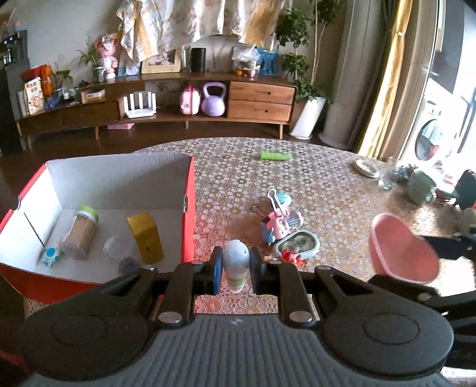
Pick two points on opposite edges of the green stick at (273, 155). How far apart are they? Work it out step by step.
True size ~ 8.6 cm
Opposite edges: (258, 155), (292, 156)
Size in the image = sqrt((292 - 258)**2 + (156 - 155)**2) = 34 px
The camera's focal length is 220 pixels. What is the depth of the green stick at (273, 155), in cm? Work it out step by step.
Depth = focal length * true size / size in the image = 220 * 8.6 / 34 = 55.6 cm
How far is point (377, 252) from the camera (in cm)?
12.4
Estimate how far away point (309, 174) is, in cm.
51.4
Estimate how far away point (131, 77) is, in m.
1.455
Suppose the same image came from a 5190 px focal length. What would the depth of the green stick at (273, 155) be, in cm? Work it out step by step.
Depth = focal length * true size / size in the image = 5190 * 8.6 / 34 = 1312.8 cm
